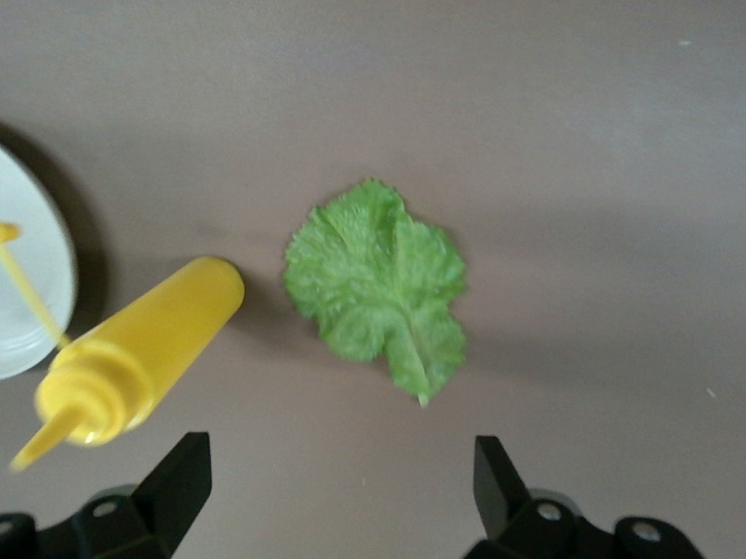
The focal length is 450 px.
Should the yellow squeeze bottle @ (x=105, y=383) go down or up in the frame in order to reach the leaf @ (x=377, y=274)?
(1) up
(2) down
1
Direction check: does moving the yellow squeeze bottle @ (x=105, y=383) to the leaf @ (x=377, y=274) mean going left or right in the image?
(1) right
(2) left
1
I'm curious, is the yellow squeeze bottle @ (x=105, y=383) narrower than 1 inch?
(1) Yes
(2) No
2
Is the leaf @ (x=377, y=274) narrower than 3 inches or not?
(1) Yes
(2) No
2
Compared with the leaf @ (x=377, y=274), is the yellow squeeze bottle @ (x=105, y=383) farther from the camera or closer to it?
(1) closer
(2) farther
1
